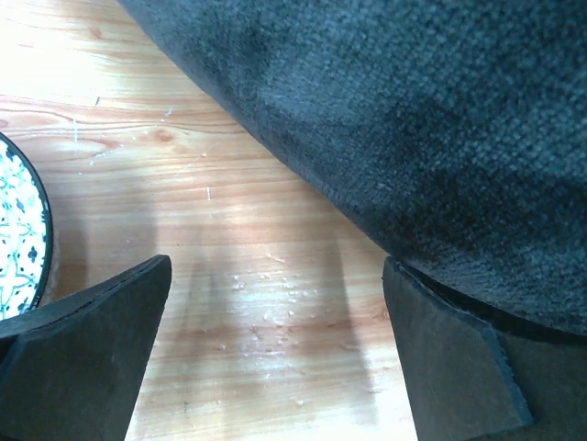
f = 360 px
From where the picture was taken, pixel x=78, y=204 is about 181 mm away.
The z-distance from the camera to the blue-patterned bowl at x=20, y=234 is 155 mm.
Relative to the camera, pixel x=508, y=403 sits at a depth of 65 mm.
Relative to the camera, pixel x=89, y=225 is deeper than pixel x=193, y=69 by 43 mm.
